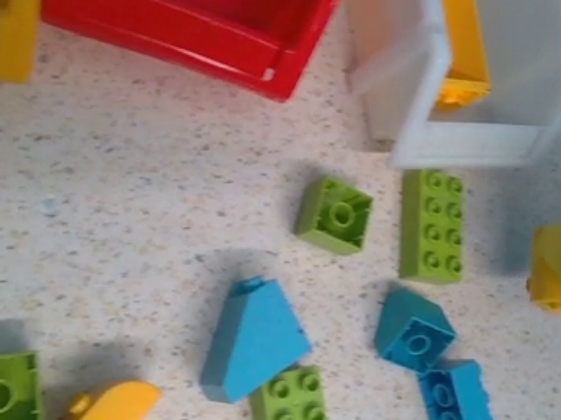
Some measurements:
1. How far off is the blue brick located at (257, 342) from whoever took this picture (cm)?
27.7 centimeters
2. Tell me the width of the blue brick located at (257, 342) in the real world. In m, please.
0.051 meters
